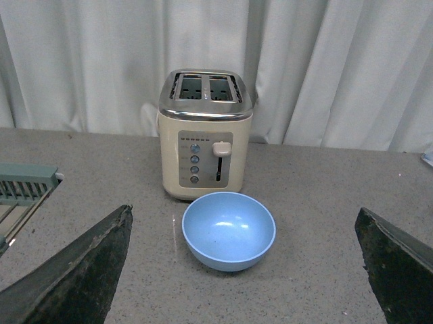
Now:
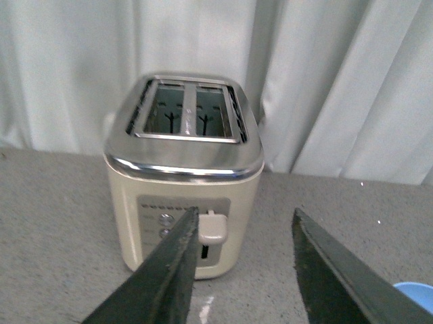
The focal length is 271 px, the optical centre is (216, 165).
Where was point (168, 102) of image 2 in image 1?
[190, 89]
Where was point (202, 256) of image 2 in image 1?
[217, 179]
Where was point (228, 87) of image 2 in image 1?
[230, 76]
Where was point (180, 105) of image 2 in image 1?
[198, 90]
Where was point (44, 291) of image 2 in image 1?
[116, 207]
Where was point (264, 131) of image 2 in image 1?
[259, 109]
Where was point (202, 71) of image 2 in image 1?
[212, 68]
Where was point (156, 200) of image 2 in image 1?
[189, 134]
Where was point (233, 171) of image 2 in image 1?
[233, 115]
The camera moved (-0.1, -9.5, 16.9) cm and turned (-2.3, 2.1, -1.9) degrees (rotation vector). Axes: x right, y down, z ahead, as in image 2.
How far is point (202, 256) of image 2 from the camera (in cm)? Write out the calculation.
Match in image 1: (217, 179)
Lens distortion: small
With the camera's turn undone = (217, 179) rotated by (2.3, -2.1, 1.9) degrees = (207, 168)
Shift in y = 168 - 256 = -88 px
Pixels from centre = 168 - 165 = 3 px
Depth = (focal length * move down - pixels from centre * move ahead) / shift = (271 * (-9.5) - 3 * 16.9) / (-88) = (-2574.5 - 50.7) / (-88) = -2625.2 / (-88) = 29.8 cm
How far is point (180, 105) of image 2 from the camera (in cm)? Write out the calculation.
Match in image 1: (198, 90)
Lens distortion: small
With the camera's turn undone = (198, 90) rotated by (2.3, -2.1, 1.9) degrees = (190, 77)
Shift in y = 77 - 105 = -28 px
Pixels from centre = 77 - 165 = -88 px
Depth = (focal length * move down - pixels from centre * move ahead) / shift = (271 * (-9.5) - (-88) * 16.9) / (-28) = (-2574.5 - (-1487.2)) / (-28) = -1087.3 / (-28) = 38.8 cm
